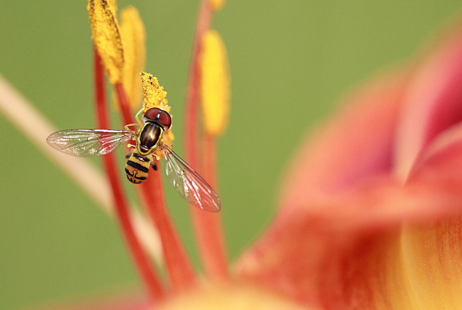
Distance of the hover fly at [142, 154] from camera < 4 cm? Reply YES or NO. NO
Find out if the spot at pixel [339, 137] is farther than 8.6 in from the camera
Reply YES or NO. NO
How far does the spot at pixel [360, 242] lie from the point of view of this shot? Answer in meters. Approximately 0.060 m.
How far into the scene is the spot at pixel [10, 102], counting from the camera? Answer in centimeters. 7.6 cm from the camera.
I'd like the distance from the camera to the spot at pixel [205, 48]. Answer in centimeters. Roughly 7.0 cm from the viewpoint.
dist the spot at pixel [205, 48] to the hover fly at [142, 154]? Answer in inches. I'd say 0.4 in.
